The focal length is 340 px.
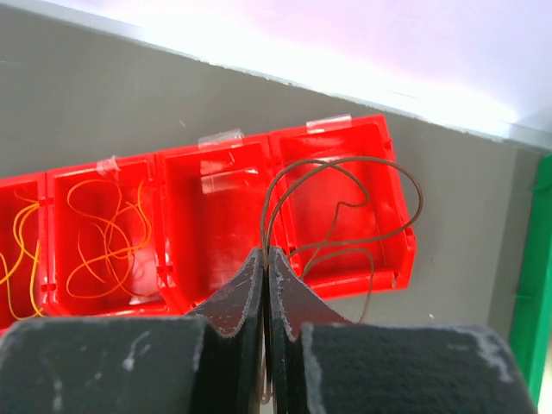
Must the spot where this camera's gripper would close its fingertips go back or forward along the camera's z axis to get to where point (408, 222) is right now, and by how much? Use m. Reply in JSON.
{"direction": "forward", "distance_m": 0.176}

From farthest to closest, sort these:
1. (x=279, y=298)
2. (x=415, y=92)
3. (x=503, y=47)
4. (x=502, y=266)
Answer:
(x=415, y=92), (x=502, y=266), (x=503, y=47), (x=279, y=298)

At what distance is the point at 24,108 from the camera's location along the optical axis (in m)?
0.460

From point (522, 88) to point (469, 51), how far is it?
0.081 metres

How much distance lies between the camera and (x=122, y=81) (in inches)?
18.05

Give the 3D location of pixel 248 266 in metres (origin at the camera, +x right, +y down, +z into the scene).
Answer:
(-0.009, 0.019, 0.117)

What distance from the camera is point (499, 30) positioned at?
30.6 centimetres

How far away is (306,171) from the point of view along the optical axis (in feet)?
1.329

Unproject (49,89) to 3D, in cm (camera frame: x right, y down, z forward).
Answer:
(-31.4, -16.7, 46.3)

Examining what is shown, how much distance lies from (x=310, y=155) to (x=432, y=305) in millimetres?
220

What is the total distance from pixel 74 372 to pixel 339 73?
46.5 centimetres

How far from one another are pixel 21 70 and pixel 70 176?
0.799ft

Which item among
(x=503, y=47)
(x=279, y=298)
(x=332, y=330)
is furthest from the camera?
(x=503, y=47)

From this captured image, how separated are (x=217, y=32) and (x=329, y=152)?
224mm

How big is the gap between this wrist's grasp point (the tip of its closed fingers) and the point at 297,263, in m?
0.187

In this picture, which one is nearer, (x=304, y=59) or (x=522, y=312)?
(x=522, y=312)

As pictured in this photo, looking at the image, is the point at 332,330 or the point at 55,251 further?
the point at 55,251

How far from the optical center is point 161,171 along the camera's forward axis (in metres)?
0.349

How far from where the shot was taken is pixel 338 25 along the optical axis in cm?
36.2

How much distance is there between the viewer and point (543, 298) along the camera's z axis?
0.321m

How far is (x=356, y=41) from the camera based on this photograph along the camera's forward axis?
0.378 metres

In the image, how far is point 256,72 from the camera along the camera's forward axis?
1.483ft

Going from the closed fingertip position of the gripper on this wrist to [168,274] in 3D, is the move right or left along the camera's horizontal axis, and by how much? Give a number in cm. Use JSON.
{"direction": "left", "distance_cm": 10.0}

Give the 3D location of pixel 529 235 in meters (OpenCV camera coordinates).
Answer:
(0.291, 0.030, 0.384)

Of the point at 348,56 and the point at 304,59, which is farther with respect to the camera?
the point at 304,59

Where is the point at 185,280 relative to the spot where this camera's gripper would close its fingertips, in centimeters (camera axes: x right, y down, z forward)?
(-8.9, 5.3, 19.9)

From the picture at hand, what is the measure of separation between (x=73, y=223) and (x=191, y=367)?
0.403 m
